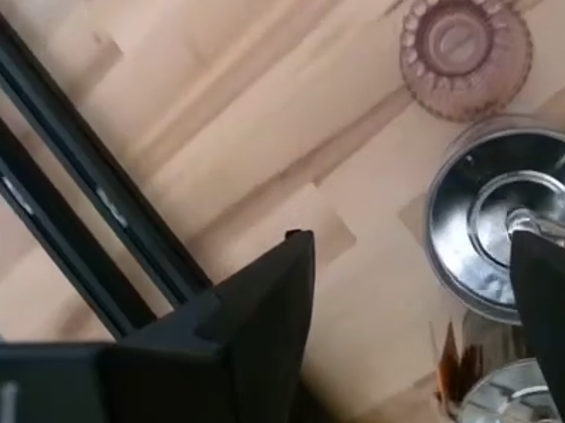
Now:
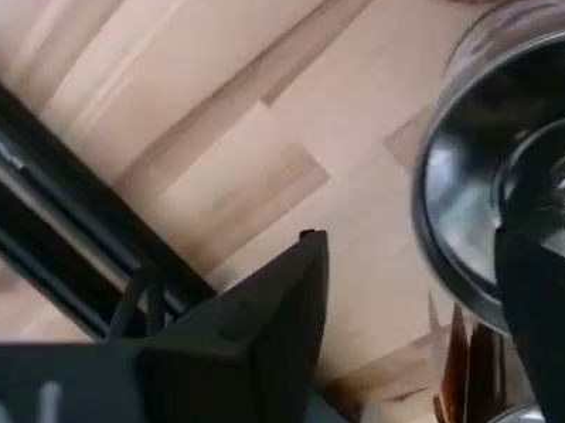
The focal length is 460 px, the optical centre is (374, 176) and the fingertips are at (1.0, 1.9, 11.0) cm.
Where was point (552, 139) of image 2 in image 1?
[501, 191]
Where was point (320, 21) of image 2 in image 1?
[358, 129]
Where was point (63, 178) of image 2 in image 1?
[155, 234]
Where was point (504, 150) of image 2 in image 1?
[475, 202]
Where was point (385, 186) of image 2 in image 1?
[397, 247]
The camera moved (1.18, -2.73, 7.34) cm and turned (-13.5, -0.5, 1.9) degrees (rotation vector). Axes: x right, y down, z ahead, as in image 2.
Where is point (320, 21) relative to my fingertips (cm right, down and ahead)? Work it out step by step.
Match in image 1: (358, 129)
Lens distortion: small
With the camera's turn undone = (358, 129) rotated by (13.5, 0.5, -1.9) degrees = (358, 15)
Shift in x = 358 - 320 = 38 px
Pixels from centre = 358 - 374 = -16 px
Depth = (focal length × move right - pixels from centre × move ahead) / shift = (460 × 1.18 - (-16) × 7.34) / 38 = (542.8 - (-117.44)) / 38 = 660.24 / 38 = 17.4 cm
Right of the camera = (x - centre x) × depth / focal length = (320 - 374) × 17.4 / 460 = -2.0 cm
Down from the camera = (y - centre y) × depth / focal length = (21 - 176) × 17.4 / 460 = -5.9 cm
Offset = (right, down, depth) - fingertips = (-2.0, -5.9, 17.4) - (1.0, 1.9, 11.0) = (-3.0, -7.8, 6.4) cm
Would the fingertips close on that exact spot? no
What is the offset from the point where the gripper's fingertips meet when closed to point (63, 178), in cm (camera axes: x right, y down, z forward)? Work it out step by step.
Match in image 1: (155, 234)
Lens distortion: small
With the camera's turn undone = (155, 234) rotated by (13.5, 0.5, -1.9) degrees = (161, 132)
Shift in x = 161 - 63 = 98 px
Pixels from centre = 161 - 374 = -213 px
Depth = (focal length × move right - pixels from centre × move ahead) / shift = (460 × 1.18 - (-213) × 7.34) / 98 = (542.8 - (-1563.42)) / 98 = 2106.22 / 98 = 21.5 cm
Right of the camera ≈ -14.8 cm
Down from the camera ≈ 0.1 cm
Offset = (right, down, depth) - fingertips = (-14.8, 0.1, 21.5) - (1.0, 1.9, 11.0) = (-15.8, -1.8, 10.5) cm
Would the fingertips close on that exact spot? no
